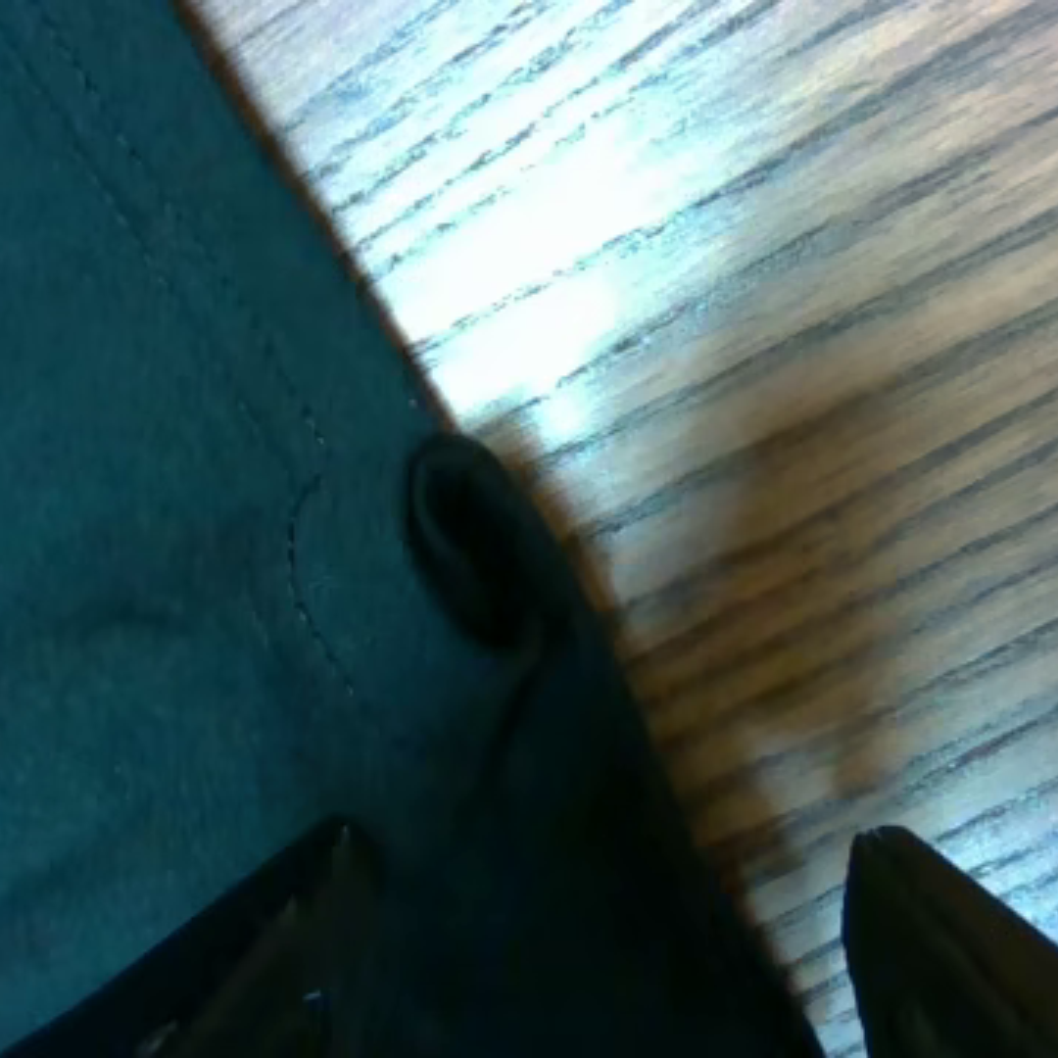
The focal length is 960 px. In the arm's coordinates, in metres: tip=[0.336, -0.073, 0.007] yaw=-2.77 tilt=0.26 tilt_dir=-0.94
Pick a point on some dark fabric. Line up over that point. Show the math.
Dark fabric: pixel (74, 648)
Where the gripper would land: (613, 806)
Error right in the image ≈ -0.065 m
Error up in the image ≈ 0.017 m
Image right, in the arm's axes = (cos(yaw), sin(yaw)) = (cos(-2.77), sin(-2.77)) = (-0.932, -0.363)
Image up, in the arm's axes = (-sin(yaw), cos(yaw)) = (0.363, -0.932)
Move = error right × image right + error up × image up = -0.065 × (-0.932, -0.363) + 0.017 × (0.363, -0.932) = (0.067, 0.008) m
New position = tip + move = (0.336, -0.073) + (0.067, 0.008) = (0.403, -0.065) m
Length of the move = √(0.067² + 0.008²) = 0.067 m
Already lined up (within 0.02 m)? 0.067 ≥ 0.02, so no
